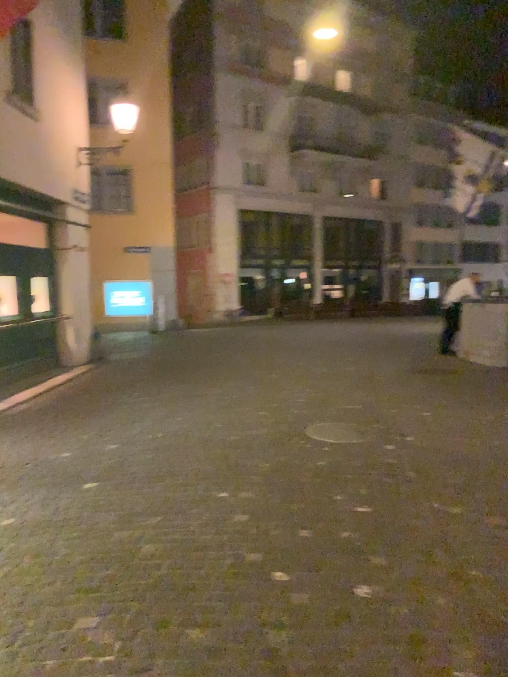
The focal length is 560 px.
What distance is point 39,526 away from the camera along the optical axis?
12.0 ft

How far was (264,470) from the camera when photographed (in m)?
4.49

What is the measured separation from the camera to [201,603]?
2.69 m

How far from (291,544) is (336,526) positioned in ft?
1.29

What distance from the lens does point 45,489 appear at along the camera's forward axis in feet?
14.1

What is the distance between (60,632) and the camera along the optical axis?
98.5 inches

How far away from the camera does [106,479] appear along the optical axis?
443cm

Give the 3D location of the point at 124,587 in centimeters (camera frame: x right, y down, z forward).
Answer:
(-65, 130, 285)

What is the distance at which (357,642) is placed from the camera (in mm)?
2416

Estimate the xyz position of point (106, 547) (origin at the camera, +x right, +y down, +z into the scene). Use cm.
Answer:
(-86, 127, 330)

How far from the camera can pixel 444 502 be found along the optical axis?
12.8 feet

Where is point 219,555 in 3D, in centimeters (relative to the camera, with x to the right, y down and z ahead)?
(-19, 126, 315)

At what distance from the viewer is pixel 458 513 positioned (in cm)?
373

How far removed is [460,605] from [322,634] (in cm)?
73
